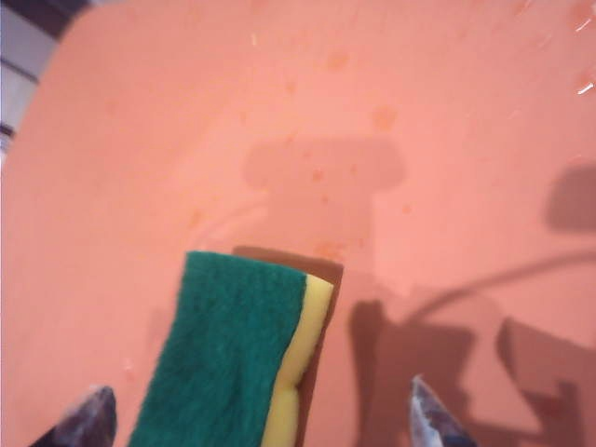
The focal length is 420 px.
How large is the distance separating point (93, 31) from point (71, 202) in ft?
0.576

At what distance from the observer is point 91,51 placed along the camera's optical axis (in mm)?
382

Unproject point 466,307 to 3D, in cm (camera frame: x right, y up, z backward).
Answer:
(6.2, -3.3, -16.2)

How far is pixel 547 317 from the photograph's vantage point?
148 mm

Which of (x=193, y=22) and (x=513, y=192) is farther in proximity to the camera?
(x=193, y=22)

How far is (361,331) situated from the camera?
0.180 meters

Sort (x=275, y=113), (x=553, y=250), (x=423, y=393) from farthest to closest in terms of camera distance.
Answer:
(x=275, y=113), (x=553, y=250), (x=423, y=393)

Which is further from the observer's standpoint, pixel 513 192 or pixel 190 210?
pixel 190 210

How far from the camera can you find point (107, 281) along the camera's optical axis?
10.80 inches

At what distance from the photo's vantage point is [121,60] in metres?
0.350

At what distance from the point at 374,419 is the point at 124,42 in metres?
0.346

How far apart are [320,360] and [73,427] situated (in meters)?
0.117

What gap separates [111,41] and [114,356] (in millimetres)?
269

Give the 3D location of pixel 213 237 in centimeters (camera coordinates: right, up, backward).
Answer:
(-5.1, -0.8, -23.9)

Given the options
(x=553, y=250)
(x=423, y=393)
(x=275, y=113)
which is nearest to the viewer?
(x=423, y=393)

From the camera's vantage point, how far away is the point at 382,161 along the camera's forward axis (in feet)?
0.655

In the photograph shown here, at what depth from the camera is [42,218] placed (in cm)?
34.0

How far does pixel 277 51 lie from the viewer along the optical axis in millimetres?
259

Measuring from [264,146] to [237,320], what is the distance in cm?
10.4

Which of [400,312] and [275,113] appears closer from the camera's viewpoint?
[400,312]

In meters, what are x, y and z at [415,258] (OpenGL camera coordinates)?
(0.047, -0.015, -0.177)

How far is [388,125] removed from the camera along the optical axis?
0.669ft

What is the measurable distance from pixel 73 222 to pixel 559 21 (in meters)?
0.322
